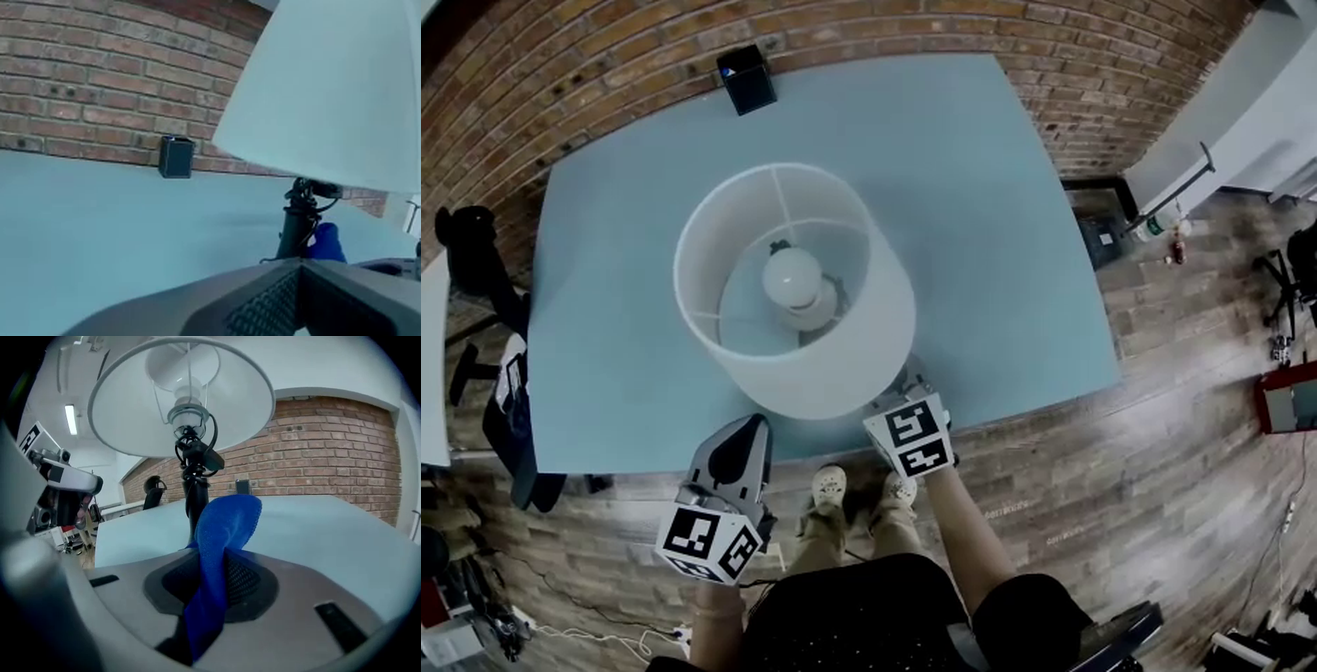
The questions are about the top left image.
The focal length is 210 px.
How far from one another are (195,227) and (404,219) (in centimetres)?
158.9

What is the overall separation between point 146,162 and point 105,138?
0.165 m

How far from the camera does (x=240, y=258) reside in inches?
14.30

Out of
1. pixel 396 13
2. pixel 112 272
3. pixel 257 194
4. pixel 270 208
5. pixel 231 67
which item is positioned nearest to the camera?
pixel 396 13

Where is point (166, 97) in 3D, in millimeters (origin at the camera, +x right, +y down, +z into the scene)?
(-165, -248, 783)

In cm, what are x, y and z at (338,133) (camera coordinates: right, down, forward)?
(7.4, -2.0, 10.9)

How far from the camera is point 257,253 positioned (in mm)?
381

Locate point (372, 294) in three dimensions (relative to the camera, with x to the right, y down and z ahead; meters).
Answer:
(0.054, 0.049, 0.057)

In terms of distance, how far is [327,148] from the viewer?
111 mm

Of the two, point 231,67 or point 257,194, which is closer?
point 257,194

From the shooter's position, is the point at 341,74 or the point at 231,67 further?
the point at 231,67

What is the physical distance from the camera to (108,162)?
800 millimetres

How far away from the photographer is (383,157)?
0.099 m

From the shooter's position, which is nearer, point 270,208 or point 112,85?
point 270,208

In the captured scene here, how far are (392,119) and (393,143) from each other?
1.6 centimetres

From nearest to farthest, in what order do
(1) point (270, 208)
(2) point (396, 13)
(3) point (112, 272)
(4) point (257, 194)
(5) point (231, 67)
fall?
(2) point (396, 13) < (3) point (112, 272) < (1) point (270, 208) < (4) point (257, 194) < (5) point (231, 67)

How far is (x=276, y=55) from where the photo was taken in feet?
0.454

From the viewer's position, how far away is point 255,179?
34.29 inches

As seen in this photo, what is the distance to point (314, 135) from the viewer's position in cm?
11.6

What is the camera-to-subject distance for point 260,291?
0.078m

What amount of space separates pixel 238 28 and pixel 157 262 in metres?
0.820

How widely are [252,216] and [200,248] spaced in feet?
0.631

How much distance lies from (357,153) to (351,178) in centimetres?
1.5
